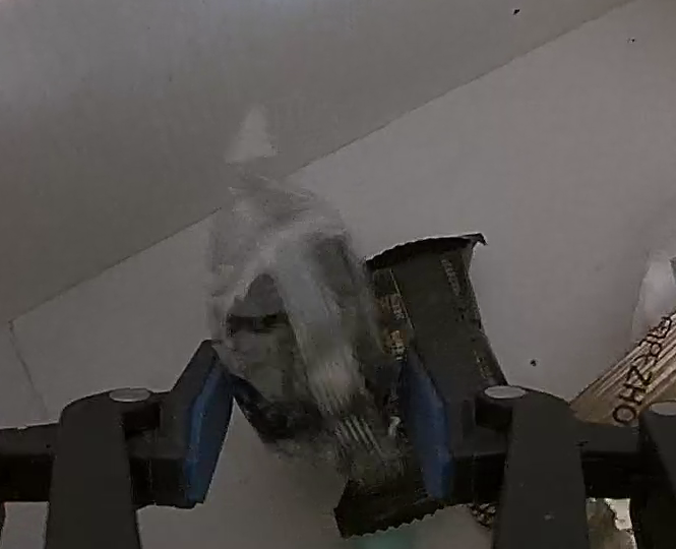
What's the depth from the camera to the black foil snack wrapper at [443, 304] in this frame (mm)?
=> 183 millimeters
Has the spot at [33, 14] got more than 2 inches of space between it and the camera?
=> yep
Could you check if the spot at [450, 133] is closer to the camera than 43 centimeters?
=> yep
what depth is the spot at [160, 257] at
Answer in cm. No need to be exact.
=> 22 centimeters
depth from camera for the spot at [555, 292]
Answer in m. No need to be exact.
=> 0.21 meters
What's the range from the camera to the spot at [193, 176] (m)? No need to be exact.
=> 0.20 meters
